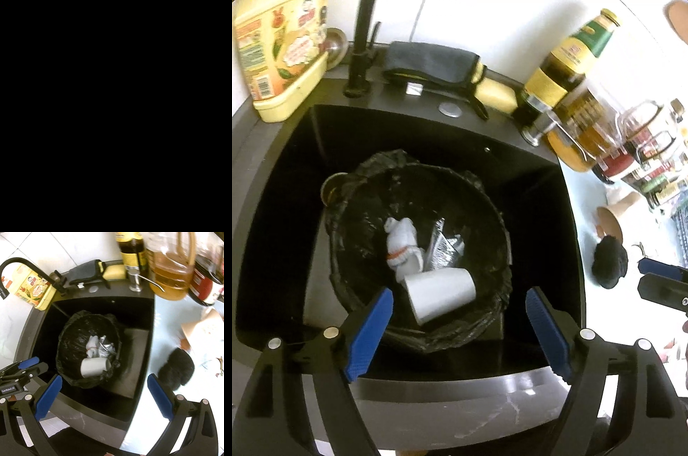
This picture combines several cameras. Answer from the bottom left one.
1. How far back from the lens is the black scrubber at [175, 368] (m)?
0.147
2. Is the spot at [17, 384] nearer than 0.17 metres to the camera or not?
yep
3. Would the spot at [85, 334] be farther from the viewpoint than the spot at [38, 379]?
yep
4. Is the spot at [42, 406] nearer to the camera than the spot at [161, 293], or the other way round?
spot at [42, 406]
